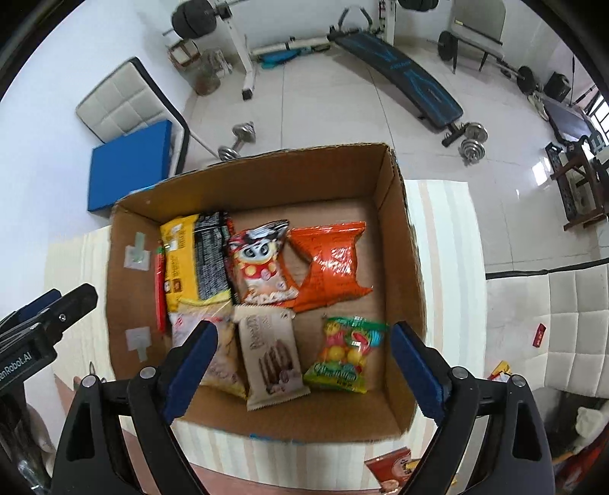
Let me know whether the spot at (172, 88) is farther from the camera than 70 cm. Write 1 for yes and 0 for no.
1
Need depth of the spot at (321, 239) from the camera. (Unit: cm) Roughly is fine.
About 24 cm
Judge whether the candy bag at pixel (343, 354) lies more than 40 cm away from the camera. Write 1 for yes and 0 for no.
0
At which pixel can you see a biscuit pack, and how far away, in cm?
(270, 350), 23 cm
Do you have the orange bag in sight? Write 1 for yes and 0 for no.
1
Next, the distance between the panda snack bag at pixel (263, 263) and the spot at (352, 219). (Unit: cm) Roughly is fine.
About 11 cm
